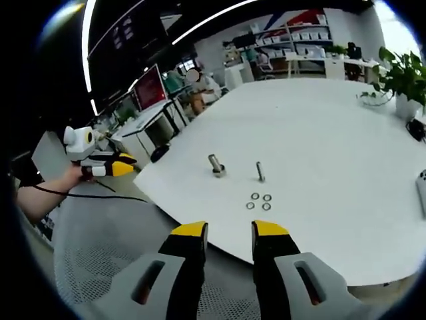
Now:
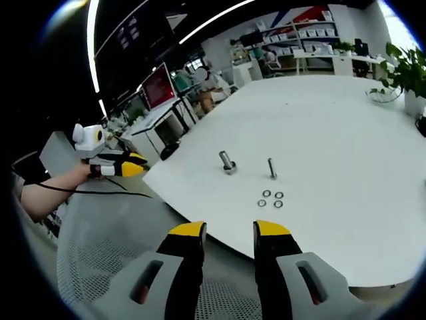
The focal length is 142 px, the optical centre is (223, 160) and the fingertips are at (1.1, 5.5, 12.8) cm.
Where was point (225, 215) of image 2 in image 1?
[215, 217]
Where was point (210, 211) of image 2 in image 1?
[200, 213]
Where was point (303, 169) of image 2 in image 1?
[292, 172]
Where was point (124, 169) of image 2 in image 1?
[115, 168]
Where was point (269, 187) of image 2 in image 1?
[258, 190]
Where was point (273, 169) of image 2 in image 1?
[261, 172]
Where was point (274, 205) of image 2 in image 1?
[262, 208]
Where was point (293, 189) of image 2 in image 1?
[281, 192]
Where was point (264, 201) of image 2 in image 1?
[253, 204]
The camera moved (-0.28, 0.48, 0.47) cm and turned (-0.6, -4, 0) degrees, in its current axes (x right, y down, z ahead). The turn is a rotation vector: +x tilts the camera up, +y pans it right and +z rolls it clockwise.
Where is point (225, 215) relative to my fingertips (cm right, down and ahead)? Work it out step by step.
Match in image 1: (215, 217)
Lens distortion: small
With the camera's turn undone = (215, 217) rotated by (0.6, 4, 0) degrees = (225, 215)
Parallax in x = 225 - 225 = 0 px, too small to triangulate
Depth by eye ≈ 29.7 cm
Right of the camera ≈ 0.6 cm
Down from the camera ≈ 12.0 cm
Offset = (right, down, depth) - fingertips = (0.6, 12.0, 29.7) - (1.1, 5.5, 12.8) = (-0.5, 6.5, 16.9) cm
Between the fingers? no
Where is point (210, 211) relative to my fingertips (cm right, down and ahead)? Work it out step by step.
Match in image 1: (200, 213)
Lens distortion: small
With the camera's turn undone = (200, 213) rotated by (0.6, 4, 0) degrees = (210, 211)
Parallax in x = 210 - 210 = 0 px, too small to triangulate
Depth by eye ≈ 32.2 cm
Right of the camera ≈ -3.0 cm
Down from the camera ≈ 12.0 cm
Offset = (right, down, depth) - fingertips = (-3.0, 12.0, 32.2) - (1.1, 5.5, 12.8) = (-4.1, 6.5, 19.4) cm
Between the fingers? no
